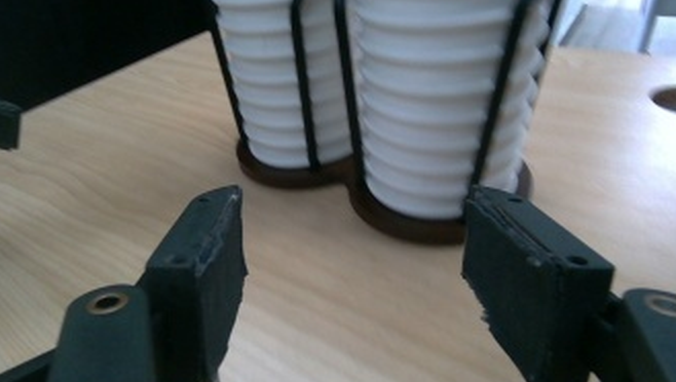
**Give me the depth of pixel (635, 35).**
Roughly 1979 millimetres from the viewpoint.

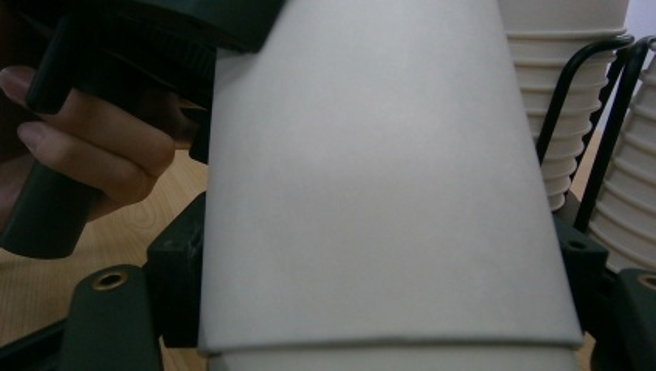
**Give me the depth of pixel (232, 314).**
Roughly 61 millimetres from the viewpoint.

